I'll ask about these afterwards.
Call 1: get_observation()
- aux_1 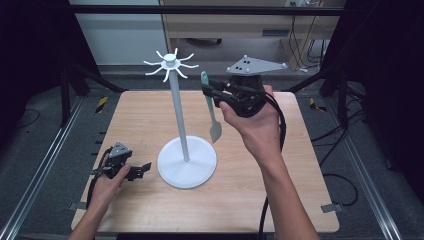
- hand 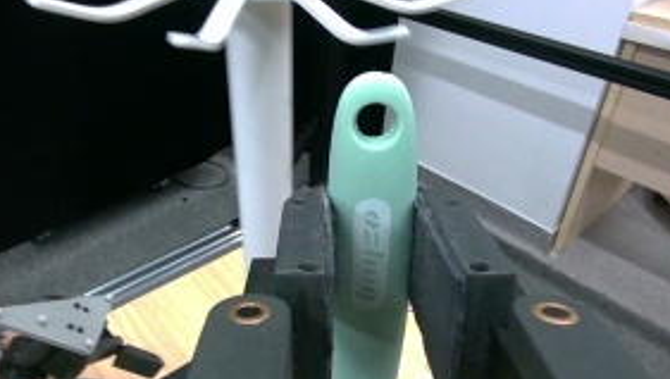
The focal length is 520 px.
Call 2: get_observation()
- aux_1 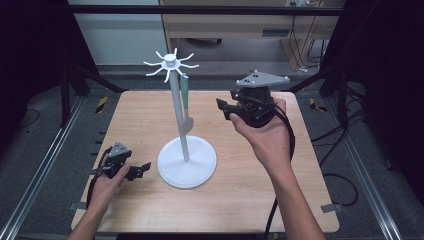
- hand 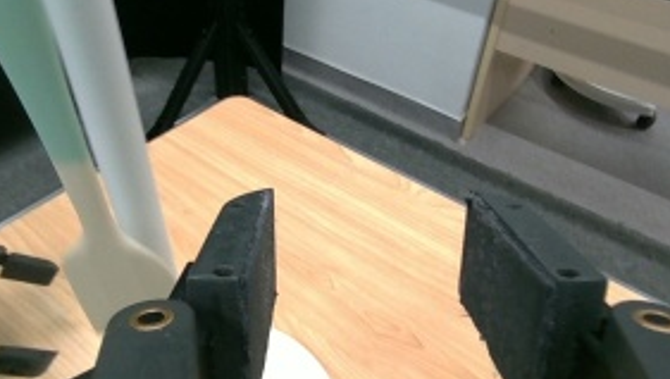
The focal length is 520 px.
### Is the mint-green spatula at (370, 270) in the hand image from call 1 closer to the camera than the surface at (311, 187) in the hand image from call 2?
Yes

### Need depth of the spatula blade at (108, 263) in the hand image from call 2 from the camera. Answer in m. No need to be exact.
0.2 m

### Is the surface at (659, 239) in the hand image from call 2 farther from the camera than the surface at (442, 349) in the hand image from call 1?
Yes

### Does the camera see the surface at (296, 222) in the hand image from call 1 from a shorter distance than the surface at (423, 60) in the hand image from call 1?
Yes

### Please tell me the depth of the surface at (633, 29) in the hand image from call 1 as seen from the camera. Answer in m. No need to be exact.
1.2 m

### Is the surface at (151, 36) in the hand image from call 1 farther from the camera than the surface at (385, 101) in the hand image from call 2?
No

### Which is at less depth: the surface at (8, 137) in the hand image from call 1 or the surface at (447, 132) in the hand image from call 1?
The surface at (8, 137) in the hand image from call 1

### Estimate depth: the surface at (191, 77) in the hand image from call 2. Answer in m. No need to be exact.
1.6 m

